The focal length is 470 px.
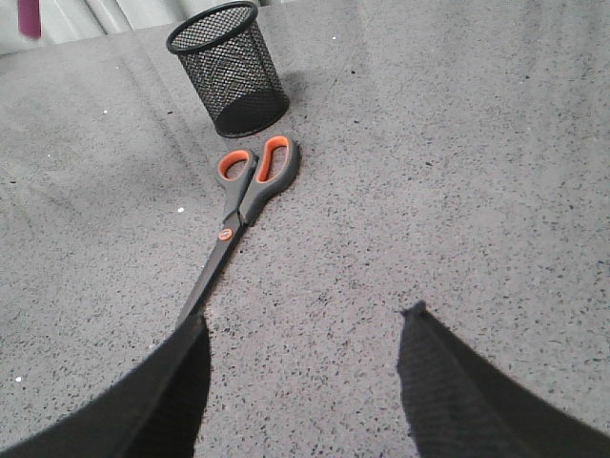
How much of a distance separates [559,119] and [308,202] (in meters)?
0.192

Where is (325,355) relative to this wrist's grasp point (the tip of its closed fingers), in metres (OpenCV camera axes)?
(0.009, 0.045, 0.147)

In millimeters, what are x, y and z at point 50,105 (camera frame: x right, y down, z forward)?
(-391, -172, 714)

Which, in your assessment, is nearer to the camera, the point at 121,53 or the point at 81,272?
the point at 81,272

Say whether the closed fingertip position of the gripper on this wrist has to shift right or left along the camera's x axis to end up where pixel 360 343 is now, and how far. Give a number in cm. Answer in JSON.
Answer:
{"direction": "right", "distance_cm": 2.9}

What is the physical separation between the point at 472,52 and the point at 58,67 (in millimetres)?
729

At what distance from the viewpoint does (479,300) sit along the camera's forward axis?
259 mm

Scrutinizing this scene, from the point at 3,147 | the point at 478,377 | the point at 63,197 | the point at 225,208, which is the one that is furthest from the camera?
the point at 3,147

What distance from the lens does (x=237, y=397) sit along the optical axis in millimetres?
264

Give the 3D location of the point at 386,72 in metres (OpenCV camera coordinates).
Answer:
(0.077, -0.146, 0.466)

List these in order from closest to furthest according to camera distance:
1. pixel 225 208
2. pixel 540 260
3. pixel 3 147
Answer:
pixel 540 260
pixel 225 208
pixel 3 147

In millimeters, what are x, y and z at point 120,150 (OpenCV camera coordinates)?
(-213, -78, 532)

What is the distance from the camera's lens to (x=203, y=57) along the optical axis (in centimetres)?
41.8

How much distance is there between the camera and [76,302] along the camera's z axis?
36.7cm

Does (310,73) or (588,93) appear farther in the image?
(310,73)

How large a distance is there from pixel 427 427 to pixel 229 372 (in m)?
0.200

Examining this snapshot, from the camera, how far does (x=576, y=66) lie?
1.228 ft

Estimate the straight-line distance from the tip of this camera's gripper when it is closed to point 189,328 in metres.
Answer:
0.032

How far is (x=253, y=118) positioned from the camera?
1.527ft

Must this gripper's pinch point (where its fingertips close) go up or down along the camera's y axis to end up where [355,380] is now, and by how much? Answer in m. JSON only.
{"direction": "down", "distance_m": 0.054}

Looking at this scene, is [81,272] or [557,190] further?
[81,272]

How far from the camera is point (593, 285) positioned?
0.800ft

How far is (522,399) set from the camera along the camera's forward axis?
2.94 inches

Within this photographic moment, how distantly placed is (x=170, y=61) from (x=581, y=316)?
2.047ft

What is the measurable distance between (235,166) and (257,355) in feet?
0.672

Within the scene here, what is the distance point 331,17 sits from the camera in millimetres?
605

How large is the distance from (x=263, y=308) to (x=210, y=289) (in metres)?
0.050
